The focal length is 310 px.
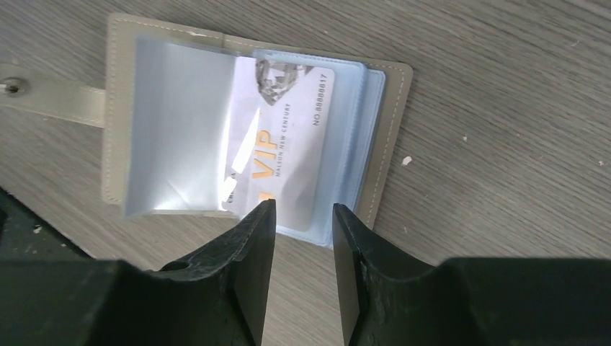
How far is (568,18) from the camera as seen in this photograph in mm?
130

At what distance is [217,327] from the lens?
6.1 centimetres

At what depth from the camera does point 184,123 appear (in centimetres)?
17.2

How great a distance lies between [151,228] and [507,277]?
0.23 m

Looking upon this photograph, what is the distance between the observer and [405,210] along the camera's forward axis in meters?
0.17

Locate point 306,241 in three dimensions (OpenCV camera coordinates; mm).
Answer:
(0, 38, 176)

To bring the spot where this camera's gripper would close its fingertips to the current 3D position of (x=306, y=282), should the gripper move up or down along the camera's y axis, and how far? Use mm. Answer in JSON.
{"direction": "down", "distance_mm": 50}

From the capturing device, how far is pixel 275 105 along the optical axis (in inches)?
6.30

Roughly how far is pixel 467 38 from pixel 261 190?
12.6cm

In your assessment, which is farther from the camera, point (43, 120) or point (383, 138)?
point (43, 120)

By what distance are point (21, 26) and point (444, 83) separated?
0.28 metres

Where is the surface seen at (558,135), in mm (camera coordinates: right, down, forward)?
(114, -18, 139)

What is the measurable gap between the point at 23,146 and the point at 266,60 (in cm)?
22.2

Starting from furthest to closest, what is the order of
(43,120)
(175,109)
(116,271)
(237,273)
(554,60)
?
(43,120), (175,109), (554,60), (237,273), (116,271)

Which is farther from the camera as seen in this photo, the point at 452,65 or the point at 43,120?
the point at 43,120

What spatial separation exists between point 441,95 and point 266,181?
0.10m

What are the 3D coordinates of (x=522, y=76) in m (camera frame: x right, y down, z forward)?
(0.097, -0.044, 0.139)

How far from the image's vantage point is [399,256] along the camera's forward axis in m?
0.08

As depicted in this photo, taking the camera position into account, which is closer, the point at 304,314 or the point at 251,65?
the point at 251,65

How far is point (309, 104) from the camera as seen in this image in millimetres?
156

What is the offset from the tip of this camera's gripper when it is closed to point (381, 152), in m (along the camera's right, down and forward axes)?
(0.042, -0.028, 0.012)

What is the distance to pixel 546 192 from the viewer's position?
14.5 cm

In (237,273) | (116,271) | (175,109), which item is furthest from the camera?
(175,109)

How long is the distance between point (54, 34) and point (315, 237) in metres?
0.22

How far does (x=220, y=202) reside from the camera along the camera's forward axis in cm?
18.3

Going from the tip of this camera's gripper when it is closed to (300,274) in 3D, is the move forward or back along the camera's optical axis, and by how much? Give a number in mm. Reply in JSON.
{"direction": "forward", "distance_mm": 43}

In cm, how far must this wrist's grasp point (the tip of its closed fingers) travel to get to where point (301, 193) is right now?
1.9
